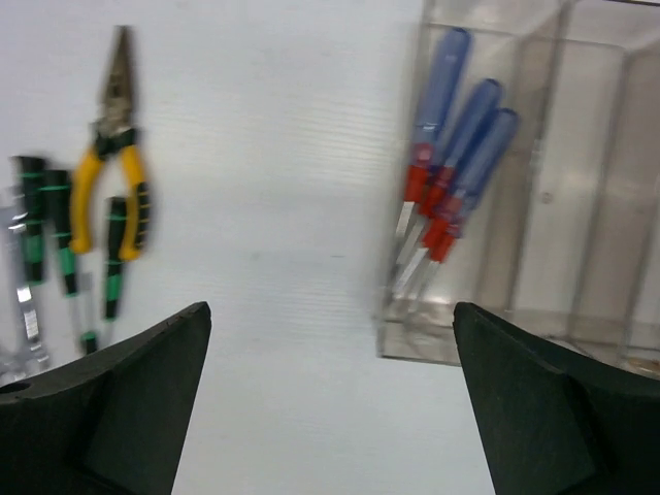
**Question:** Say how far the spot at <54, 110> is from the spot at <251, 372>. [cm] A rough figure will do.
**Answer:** About 25 centimetres

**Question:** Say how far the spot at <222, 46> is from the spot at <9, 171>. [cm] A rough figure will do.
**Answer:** About 19 centimetres

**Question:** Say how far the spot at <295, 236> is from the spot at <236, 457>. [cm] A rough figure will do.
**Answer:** About 20 centimetres

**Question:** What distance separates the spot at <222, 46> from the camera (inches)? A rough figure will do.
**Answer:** About 12 inches

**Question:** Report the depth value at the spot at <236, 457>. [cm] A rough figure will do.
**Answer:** About 34 centimetres

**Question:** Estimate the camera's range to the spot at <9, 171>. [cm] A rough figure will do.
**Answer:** About 31 centimetres

